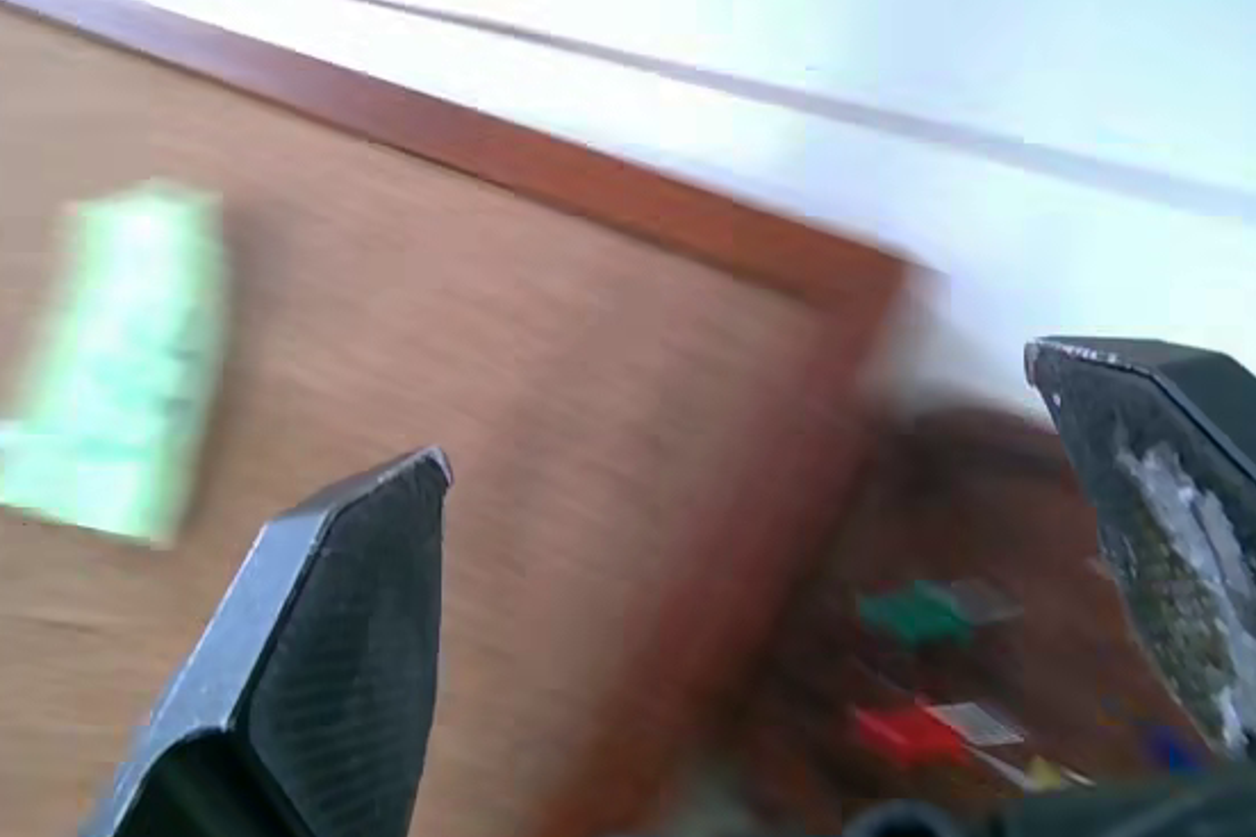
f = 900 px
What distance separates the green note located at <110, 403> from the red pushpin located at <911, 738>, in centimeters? Looks like 16.8 cm.
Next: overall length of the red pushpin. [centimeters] It's 1.5 cm long.
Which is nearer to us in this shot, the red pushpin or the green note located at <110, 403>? The red pushpin sits closer.
